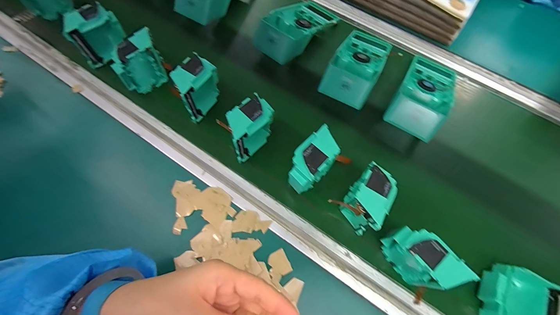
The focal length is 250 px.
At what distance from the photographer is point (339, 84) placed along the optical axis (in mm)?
397

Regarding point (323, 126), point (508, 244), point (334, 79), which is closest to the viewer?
point (323, 126)

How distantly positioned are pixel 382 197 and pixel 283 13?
38.7 cm

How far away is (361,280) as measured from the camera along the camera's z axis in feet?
1.033

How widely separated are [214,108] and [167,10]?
0.254 metres

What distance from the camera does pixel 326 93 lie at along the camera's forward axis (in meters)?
0.407

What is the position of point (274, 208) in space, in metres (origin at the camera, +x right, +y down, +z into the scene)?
(-0.008, 0.072, 0.349)

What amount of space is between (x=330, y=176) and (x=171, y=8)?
1.477 feet

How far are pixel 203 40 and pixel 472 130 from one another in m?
0.697

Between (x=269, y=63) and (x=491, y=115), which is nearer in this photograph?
(x=269, y=63)

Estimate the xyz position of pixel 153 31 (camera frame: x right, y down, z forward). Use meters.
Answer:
(-0.214, -0.215, 0.420)

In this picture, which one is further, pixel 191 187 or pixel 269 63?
pixel 269 63

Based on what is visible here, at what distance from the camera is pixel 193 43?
47.6 cm

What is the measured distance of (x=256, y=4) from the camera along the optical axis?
54.7 centimetres

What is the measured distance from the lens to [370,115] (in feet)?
1.395

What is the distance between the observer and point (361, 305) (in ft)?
0.995

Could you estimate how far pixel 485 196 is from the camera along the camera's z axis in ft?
2.211

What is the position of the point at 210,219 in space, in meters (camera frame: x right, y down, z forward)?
(-0.096, 0.085, 0.338)

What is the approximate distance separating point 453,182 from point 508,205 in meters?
0.127

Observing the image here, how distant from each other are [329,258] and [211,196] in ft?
0.595

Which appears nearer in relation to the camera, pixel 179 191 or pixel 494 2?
pixel 179 191

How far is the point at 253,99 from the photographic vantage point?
0.338m

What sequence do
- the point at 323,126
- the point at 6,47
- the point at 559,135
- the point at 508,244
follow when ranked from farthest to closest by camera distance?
the point at 508,244 > the point at 559,135 > the point at 6,47 > the point at 323,126
